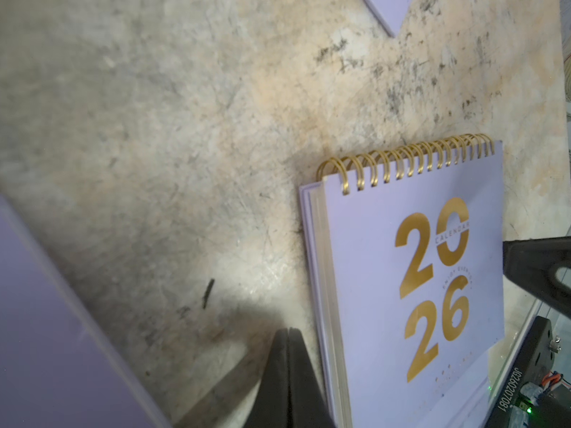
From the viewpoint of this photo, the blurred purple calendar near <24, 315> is 5 cm away.
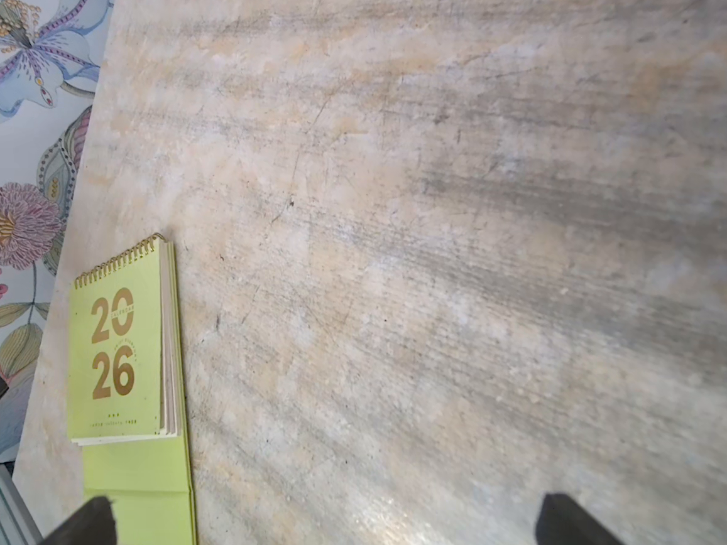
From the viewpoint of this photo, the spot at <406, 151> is 22 cm away.
